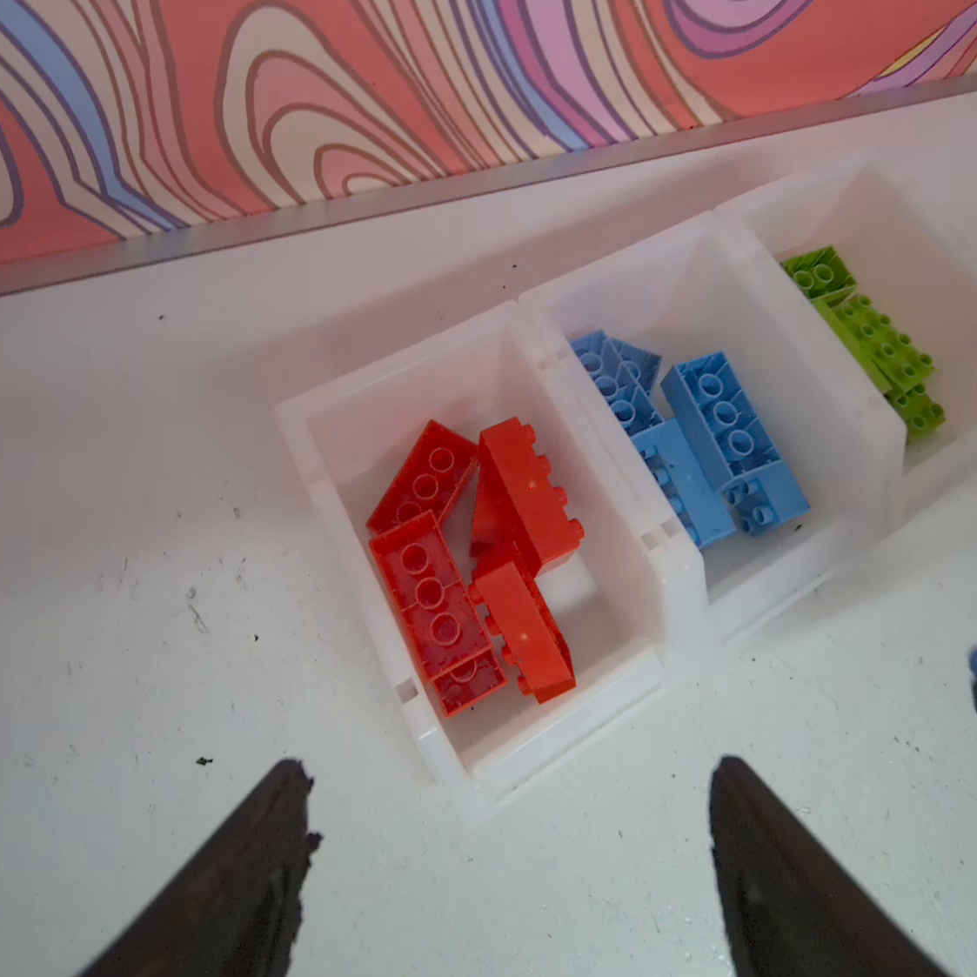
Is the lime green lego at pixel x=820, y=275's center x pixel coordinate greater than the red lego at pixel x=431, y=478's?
yes
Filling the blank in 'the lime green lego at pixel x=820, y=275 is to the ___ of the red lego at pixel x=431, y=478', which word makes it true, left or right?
right
